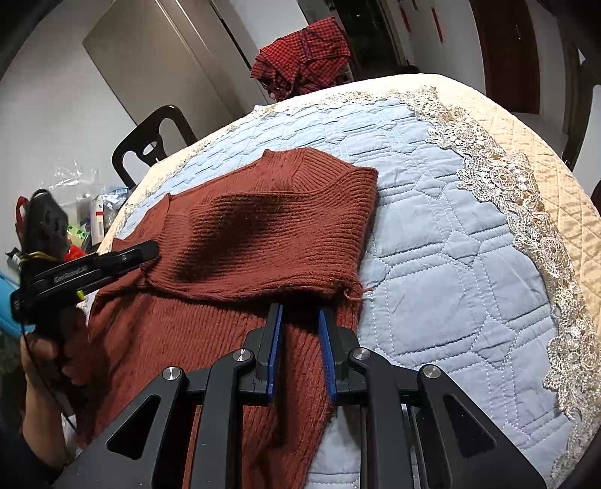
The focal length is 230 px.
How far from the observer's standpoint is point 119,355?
0.533 feet

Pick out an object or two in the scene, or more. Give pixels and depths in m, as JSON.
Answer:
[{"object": "red checked cloth", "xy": [304, 56], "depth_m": 0.732}]

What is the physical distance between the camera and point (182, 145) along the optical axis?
77.6 centimetres

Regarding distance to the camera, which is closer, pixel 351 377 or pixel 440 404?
pixel 440 404

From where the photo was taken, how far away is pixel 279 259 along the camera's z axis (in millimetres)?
146

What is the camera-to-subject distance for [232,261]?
0.163 m

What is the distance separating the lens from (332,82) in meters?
0.819

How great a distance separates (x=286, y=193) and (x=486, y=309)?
150 millimetres

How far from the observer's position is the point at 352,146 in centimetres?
22.1

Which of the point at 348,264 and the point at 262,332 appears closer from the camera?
the point at 262,332

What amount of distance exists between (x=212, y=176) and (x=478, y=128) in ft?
1.169

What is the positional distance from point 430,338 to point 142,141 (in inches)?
40.79

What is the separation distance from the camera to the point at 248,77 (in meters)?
1.021

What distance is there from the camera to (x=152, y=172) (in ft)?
1.951

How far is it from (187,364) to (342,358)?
0.114 metres

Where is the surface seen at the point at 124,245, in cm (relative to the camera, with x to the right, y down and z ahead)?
(-26.5, -1.1, 27.8)

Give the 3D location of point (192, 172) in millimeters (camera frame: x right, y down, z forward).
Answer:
(-198, -146, 377)

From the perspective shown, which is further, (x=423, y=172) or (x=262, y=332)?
(x=423, y=172)
